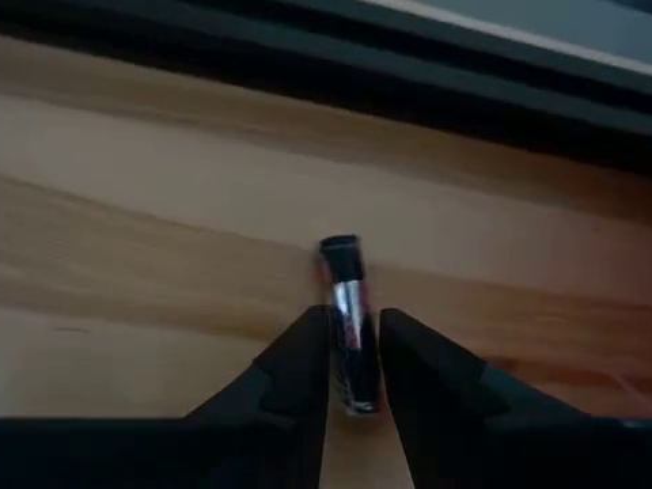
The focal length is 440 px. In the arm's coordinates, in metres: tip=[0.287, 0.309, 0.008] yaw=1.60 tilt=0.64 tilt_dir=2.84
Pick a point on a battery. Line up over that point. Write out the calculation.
Battery: at (347, 306)
Where the gripper would land: (352, 325)
Error right in the image ≈ -0.002 m
Error up in the image ≈ 0.004 m
Image right, in the arm's axes = (cos(yaw), sin(yaw)) = (cos(1.60), sin(1.60)) = (-0.029, 1.000)
Image up, in the arm's axes = (-sin(yaw), cos(yaw)) = (-1.000, -0.029)
Move = error right × image right + error up × image up = -0.002 × (-0.029, 1.000) + 0.004 × (-1.000, -0.029) = (-0.004, -0.002) m
Goal = tip + move = (0.287, 0.309) + (-0.004, -0.002) = (0.283, 0.307) m
Distance to move = √((-0.004)² + (-0.002)²) = 0.004 m
Lined up already (within 0.02 m)? 0.004 < 0.02, so yes
